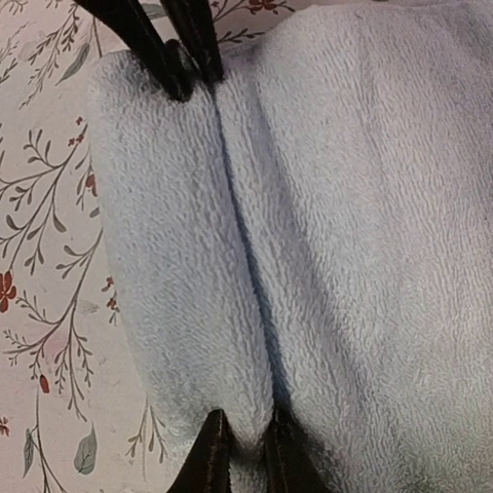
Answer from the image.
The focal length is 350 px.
The straight-line distance between the gripper tips and the fleecy pale-blue towel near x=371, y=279 is 5 centimeters.
